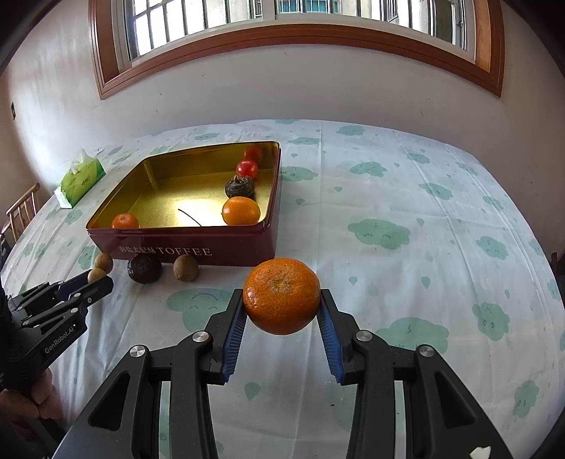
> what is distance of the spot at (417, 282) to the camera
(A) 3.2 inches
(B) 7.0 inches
B
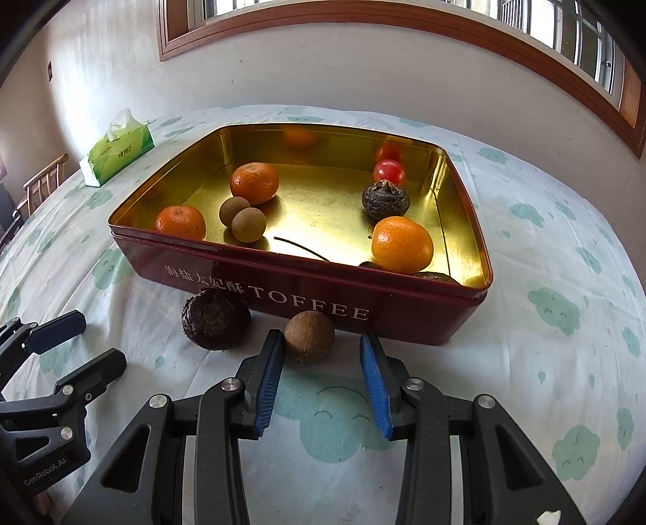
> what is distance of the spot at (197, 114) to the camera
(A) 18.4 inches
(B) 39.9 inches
A
